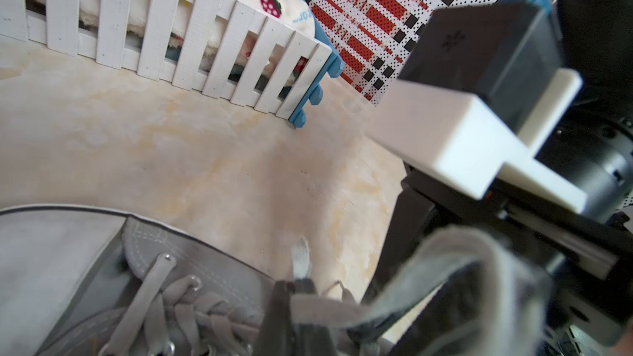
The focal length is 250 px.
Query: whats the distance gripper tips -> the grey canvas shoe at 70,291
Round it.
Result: About 9 cm
